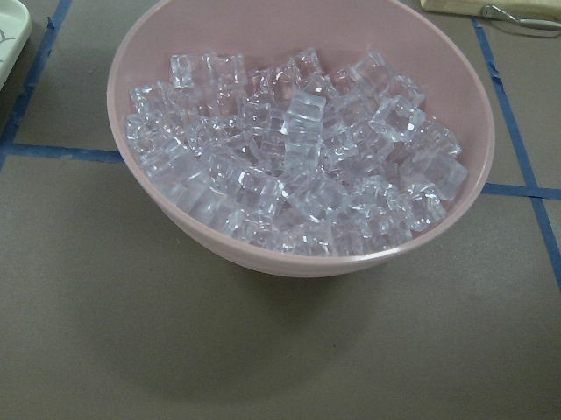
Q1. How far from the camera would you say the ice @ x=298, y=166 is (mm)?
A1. Approximately 236 mm.

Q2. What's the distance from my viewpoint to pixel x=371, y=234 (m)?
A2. Approximately 0.214 m.

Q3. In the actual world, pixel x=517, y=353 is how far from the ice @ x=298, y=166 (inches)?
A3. Approximately 7.3 in.

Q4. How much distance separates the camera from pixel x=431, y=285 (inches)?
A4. Approximately 10.9 in.

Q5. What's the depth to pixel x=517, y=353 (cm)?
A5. Approximately 26.1 cm.

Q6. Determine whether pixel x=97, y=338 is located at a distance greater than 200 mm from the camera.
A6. Yes.

